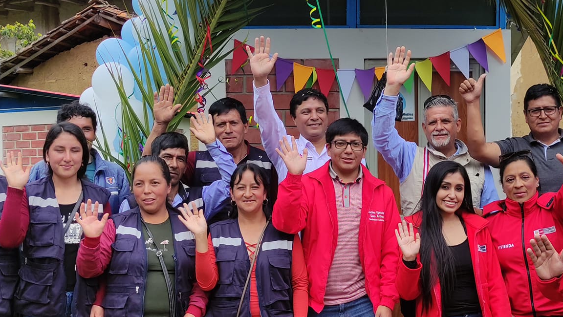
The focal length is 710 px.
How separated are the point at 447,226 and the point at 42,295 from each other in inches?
84.0

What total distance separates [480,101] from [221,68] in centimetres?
208

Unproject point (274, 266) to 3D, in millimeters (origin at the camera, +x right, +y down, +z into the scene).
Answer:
(-36, 563, 3690)

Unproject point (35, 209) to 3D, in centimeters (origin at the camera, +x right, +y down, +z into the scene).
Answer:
(-127, 27, 380)

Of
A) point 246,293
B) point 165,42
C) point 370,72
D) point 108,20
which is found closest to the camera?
point 246,293

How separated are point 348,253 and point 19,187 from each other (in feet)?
5.62

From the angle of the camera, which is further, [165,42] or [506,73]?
[506,73]

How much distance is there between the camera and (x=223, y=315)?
3681 mm

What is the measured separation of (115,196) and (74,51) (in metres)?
10.2

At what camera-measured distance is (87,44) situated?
13.7 m

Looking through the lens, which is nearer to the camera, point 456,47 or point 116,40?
point 116,40

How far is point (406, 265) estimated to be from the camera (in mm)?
3564

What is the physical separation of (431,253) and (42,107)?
9984 millimetres

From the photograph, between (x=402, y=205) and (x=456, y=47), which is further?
(x=456, y=47)

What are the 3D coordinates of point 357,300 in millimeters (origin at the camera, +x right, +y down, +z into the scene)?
(404, 759, 3755)

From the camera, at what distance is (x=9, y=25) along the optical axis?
55.3 ft

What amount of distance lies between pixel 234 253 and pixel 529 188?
5.22ft

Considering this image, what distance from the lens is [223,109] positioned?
14.4 feet

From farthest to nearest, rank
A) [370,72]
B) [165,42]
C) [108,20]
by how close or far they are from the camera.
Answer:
[108,20]
[370,72]
[165,42]

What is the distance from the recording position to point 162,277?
3743mm

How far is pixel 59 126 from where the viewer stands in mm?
3932

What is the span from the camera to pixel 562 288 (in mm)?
3273

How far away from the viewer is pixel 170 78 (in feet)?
15.1
